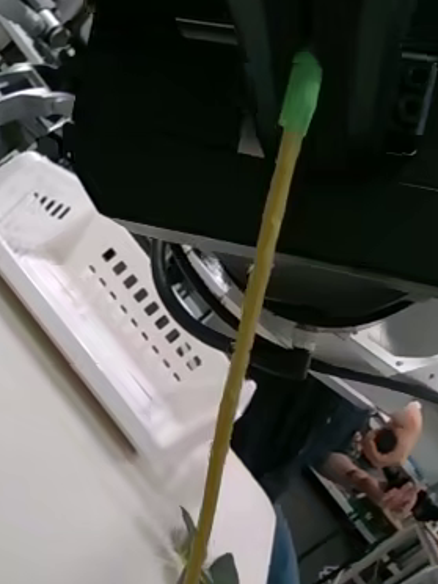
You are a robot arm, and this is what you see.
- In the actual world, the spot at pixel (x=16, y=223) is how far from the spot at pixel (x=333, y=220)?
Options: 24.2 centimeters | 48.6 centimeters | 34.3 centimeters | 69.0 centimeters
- 69.0 centimeters
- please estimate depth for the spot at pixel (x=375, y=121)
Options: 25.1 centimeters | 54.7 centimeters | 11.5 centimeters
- 11.5 centimeters
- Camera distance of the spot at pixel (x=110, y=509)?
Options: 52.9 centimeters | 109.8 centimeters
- 52.9 centimeters
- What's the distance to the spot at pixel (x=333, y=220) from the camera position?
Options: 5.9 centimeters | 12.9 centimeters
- 12.9 centimeters
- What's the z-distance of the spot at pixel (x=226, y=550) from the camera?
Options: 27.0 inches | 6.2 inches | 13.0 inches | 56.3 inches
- 27.0 inches
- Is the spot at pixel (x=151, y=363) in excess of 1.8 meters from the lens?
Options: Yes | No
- No
